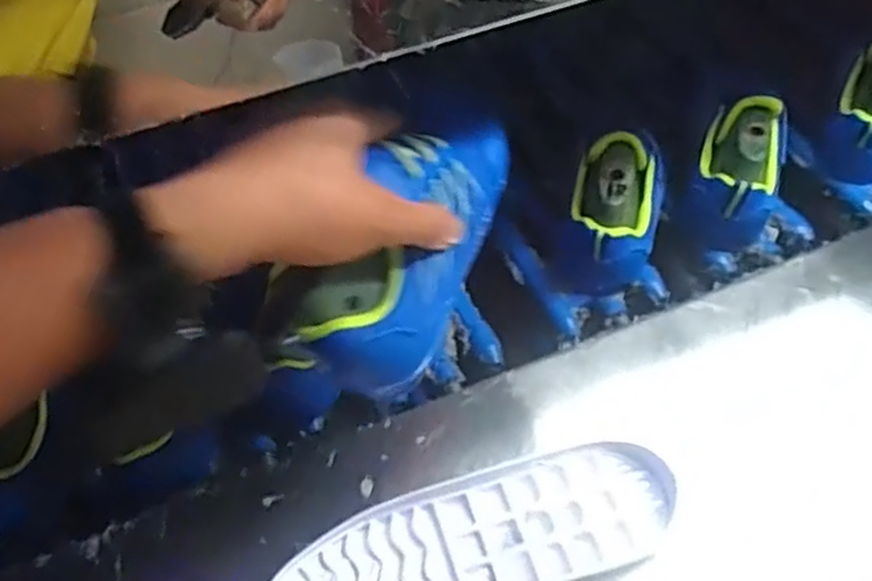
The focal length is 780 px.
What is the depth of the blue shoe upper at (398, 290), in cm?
40.3
